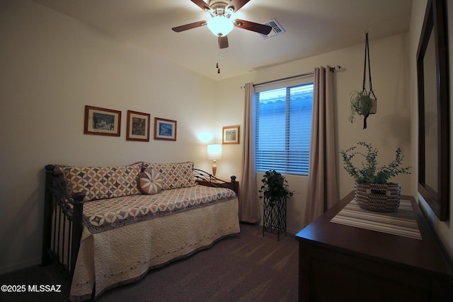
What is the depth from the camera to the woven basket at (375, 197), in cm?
130.2
